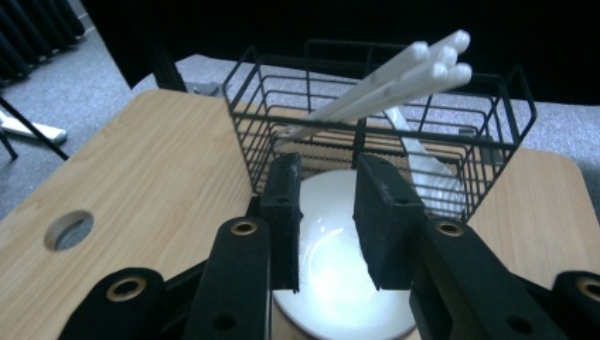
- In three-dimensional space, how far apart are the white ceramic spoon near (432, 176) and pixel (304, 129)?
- roughly 4.9 inches
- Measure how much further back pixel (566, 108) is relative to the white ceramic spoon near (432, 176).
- Depth difference is 41.4 inches.
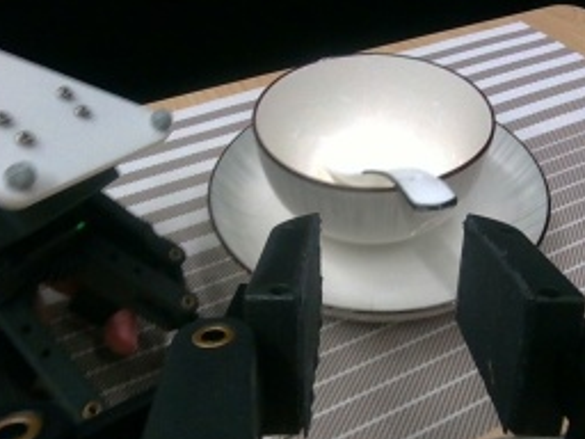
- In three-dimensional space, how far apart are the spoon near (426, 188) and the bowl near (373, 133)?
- roughly 4.3 inches
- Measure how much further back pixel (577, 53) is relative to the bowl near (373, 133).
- Depth difference is 5.0 inches.
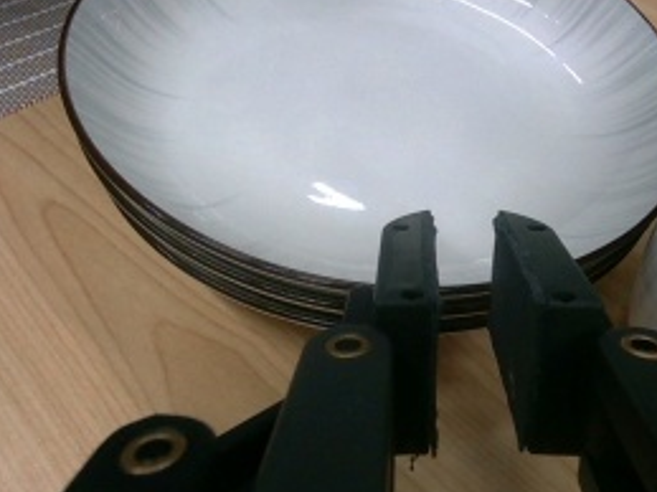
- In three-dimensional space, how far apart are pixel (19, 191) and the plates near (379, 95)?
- roughly 4.7 inches
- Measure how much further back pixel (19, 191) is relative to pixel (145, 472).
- Depth difference is 5.1 inches.
